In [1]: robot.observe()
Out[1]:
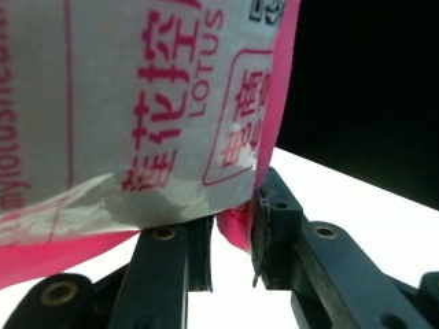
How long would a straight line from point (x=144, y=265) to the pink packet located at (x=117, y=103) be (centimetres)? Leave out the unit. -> 3.3
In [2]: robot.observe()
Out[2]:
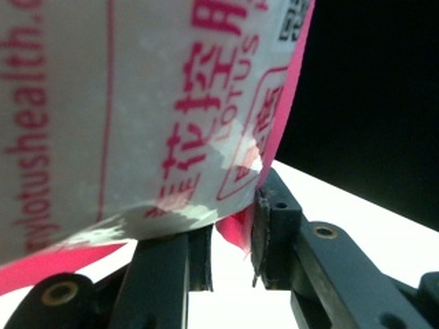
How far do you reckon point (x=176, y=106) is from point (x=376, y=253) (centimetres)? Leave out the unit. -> 24.1
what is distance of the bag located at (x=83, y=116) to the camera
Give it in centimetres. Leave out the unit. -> 4.1
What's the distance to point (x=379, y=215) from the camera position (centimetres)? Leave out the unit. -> 28.2
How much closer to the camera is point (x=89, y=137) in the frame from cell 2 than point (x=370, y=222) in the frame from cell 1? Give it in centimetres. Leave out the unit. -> 21.3
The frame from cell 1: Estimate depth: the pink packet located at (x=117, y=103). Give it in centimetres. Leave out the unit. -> 4.6
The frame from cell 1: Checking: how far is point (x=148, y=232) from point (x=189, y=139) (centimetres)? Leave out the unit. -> 2.7
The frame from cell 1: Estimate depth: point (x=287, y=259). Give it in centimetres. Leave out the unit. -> 7.9
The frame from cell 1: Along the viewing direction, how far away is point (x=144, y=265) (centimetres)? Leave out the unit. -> 6.0
